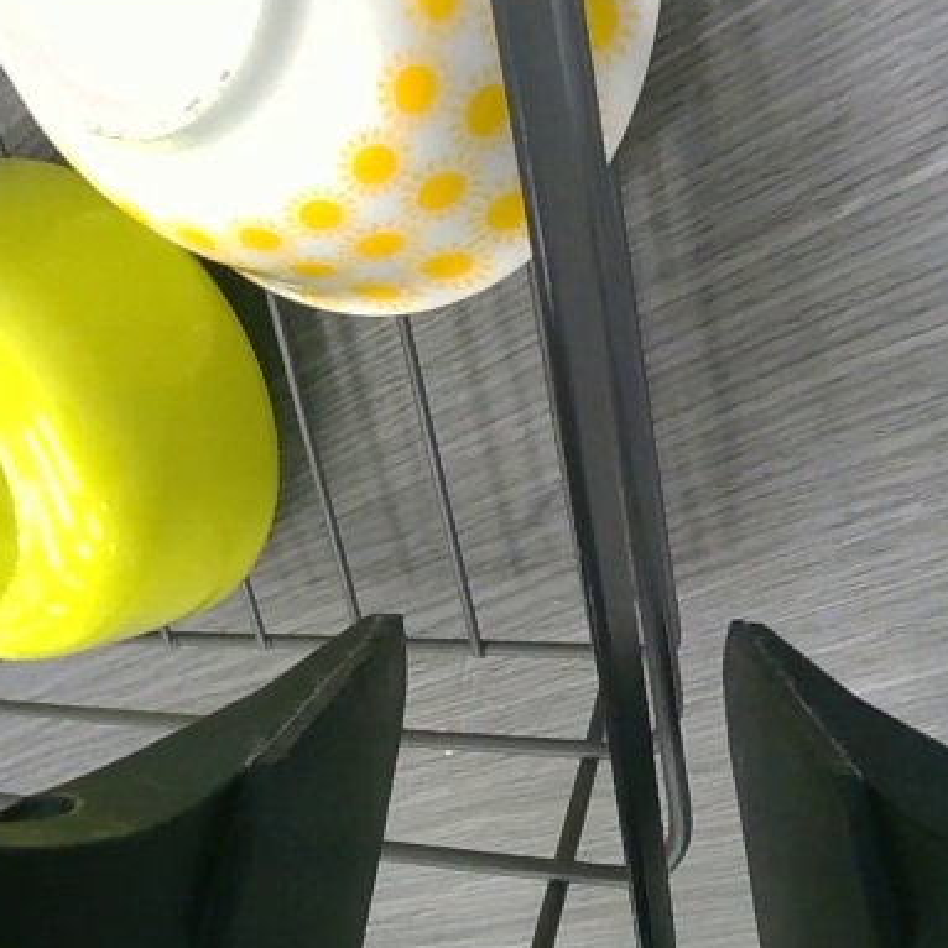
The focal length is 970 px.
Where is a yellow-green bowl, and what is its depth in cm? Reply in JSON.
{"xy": [33, 444], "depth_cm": 17.4}
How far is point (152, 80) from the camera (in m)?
0.124
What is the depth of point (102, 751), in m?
0.316
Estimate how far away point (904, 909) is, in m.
0.068
